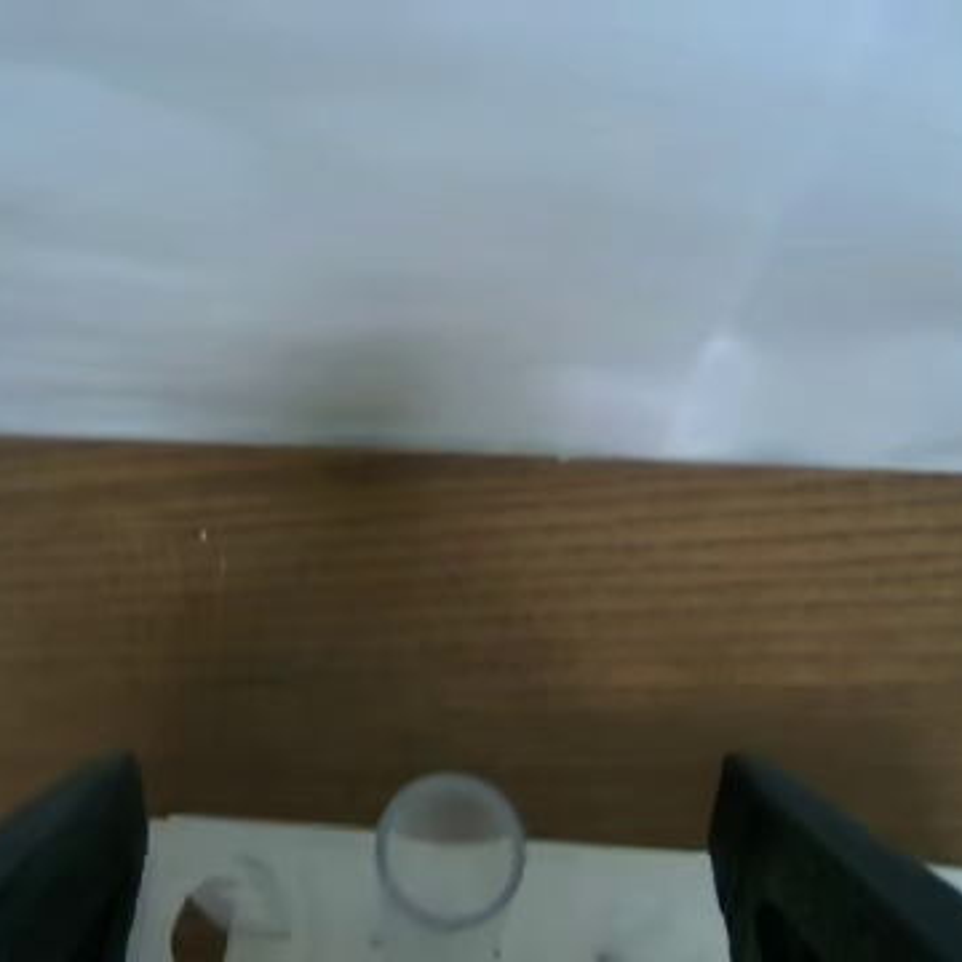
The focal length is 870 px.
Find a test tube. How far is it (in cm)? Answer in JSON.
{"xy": [426, 856], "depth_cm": 13.2}
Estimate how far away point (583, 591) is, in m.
0.266
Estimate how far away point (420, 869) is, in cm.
13.1
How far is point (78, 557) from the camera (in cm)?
27.0
